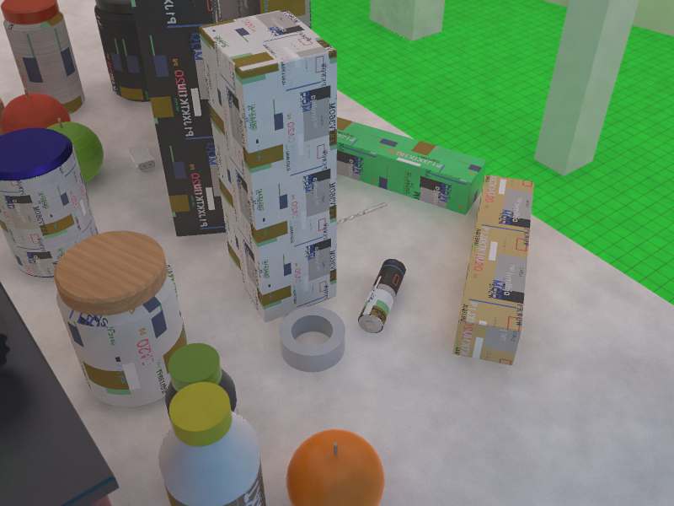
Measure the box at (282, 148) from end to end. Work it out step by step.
Physical span ~ 23.0 cm
Endpoints: (264, 13), (303, 307)
Span in the image = sqrt((303 - 264)**2 + (307 - 13)**2) = 297 px
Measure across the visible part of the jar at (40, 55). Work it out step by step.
Physical span ~ 6.0 cm
Endpoints: (16, 62), (71, 47)
Span in the image = sqrt((71 - 16)**2 + (62 - 47)**2) = 57 px
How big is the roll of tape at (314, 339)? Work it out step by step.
Physical span ~ 4.9 cm
Endpoints: (280, 339), (345, 339)
Span in the image = 345 - 280 = 65 px
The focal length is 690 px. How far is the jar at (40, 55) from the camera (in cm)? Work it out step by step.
Depth = focal length * physical span / span in the image = 690 * 6.0 / 57 = 72.6 cm
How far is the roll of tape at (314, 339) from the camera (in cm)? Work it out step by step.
Depth = focal length * physical span / span in the image = 690 * 4.9 / 65 = 52.0 cm
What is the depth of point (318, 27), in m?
3.00
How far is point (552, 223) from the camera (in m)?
1.98
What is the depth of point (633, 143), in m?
2.29
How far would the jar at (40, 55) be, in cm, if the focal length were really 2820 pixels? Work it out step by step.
Depth = focal length * physical span / span in the image = 2820 * 6.0 / 57 = 296.8 cm
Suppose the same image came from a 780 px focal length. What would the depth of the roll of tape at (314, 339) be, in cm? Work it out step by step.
Depth = focal length * physical span / span in the image = 780 * 4.9 / 65 = 58.8 cm
